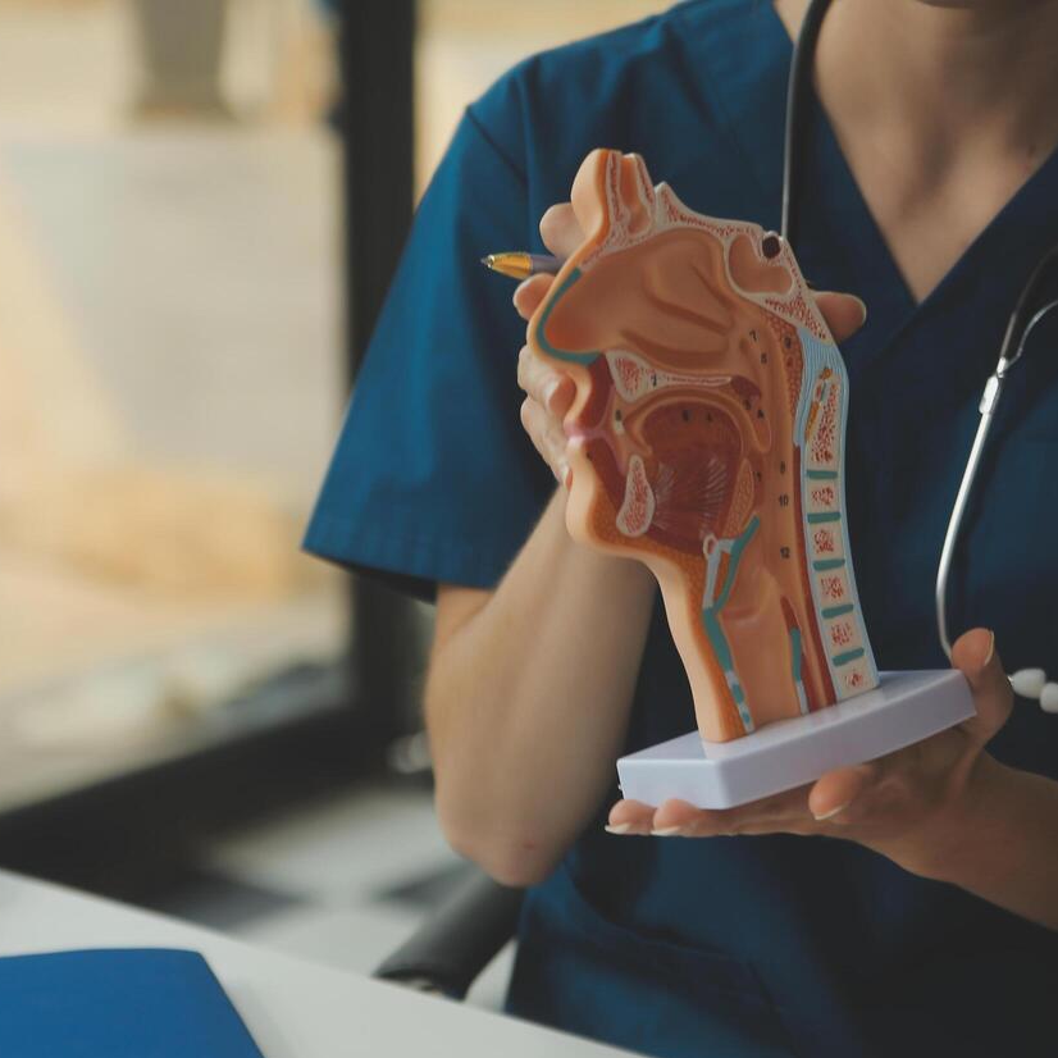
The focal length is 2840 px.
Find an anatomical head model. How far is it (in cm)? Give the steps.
Location: (711, 446)
Opposite edges: (618, 153), (797, 714)
Apparent size = √((797 − 618)² + (714 − 153)²) = 589 px
Actual size ≈ 21.8 cm
Depth = focal length × actual size ÷ apparent size = 2840 × 21.8 ÷ 589 = 105.1 cm
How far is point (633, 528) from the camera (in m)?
1.022
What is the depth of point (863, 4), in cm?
124.1
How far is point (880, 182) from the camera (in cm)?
124.4
